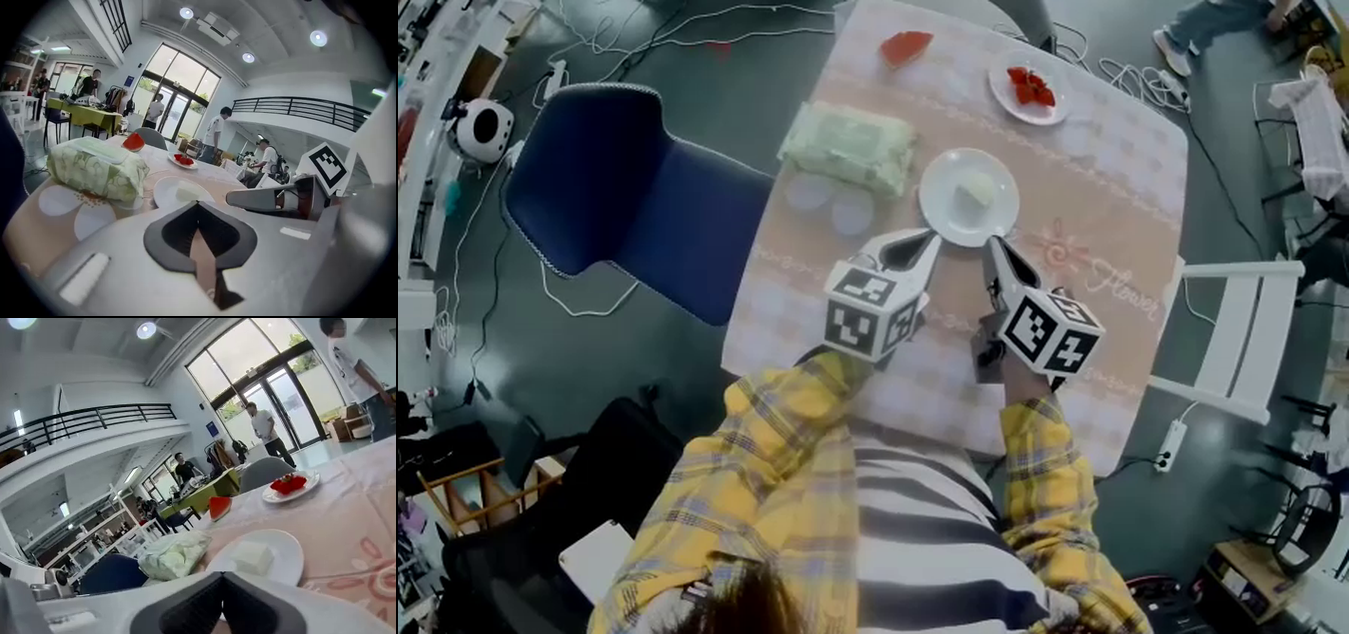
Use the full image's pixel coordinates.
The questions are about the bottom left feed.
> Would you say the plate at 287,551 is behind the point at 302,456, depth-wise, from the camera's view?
No
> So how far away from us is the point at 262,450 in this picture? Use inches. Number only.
145
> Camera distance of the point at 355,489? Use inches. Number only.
6
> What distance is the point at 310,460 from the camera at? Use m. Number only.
2.44
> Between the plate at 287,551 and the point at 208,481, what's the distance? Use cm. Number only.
160
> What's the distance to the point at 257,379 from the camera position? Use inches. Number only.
140
